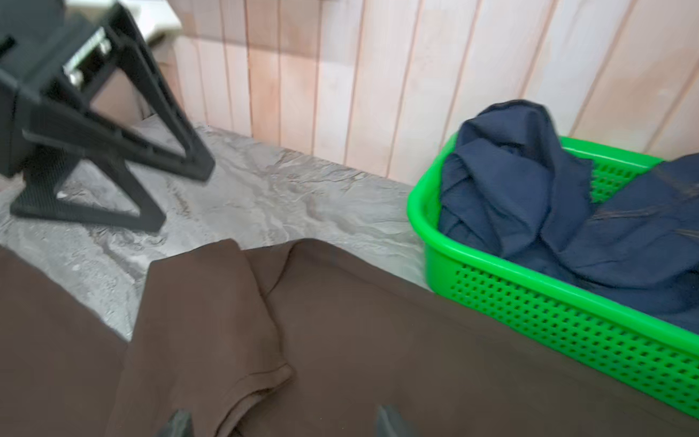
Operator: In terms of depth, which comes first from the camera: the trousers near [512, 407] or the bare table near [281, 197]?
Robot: Looks like the trousers.
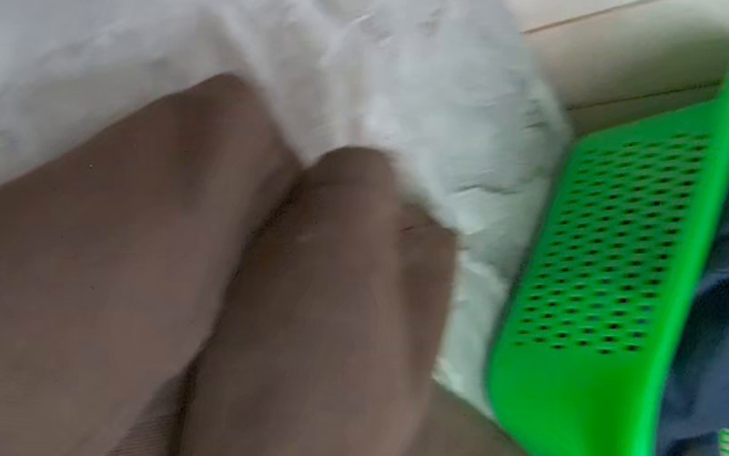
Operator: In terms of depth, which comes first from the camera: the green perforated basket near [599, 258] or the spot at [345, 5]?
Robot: Looks like the spot at [345, 5].
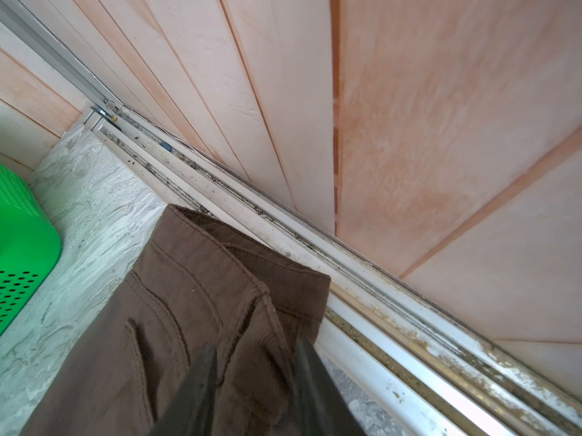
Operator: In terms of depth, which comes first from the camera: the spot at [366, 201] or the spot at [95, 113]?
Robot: Looks like the spot at [366, 201].
